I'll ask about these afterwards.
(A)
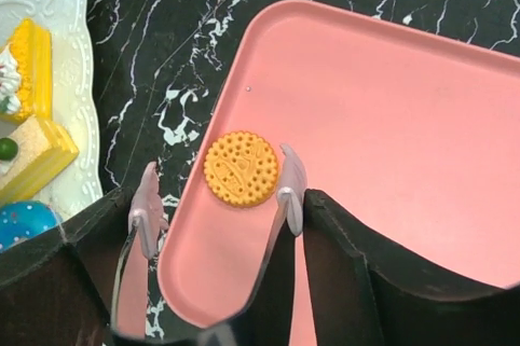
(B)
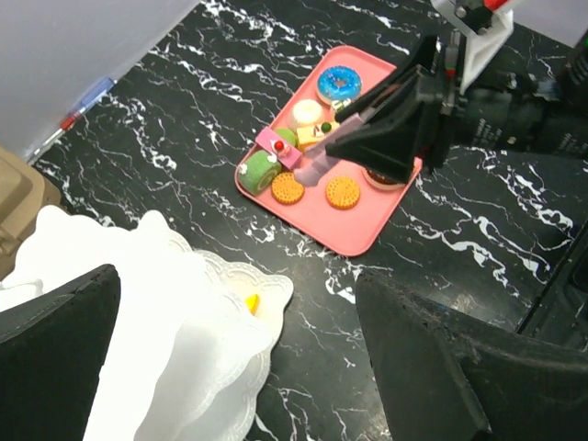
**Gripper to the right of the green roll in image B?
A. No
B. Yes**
A

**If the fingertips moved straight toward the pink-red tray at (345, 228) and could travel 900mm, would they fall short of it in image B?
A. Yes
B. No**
B

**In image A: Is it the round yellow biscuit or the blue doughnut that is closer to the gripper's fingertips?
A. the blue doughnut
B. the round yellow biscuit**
B

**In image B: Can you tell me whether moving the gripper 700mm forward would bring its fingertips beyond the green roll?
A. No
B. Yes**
B

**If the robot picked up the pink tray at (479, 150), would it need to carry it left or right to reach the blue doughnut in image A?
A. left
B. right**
A

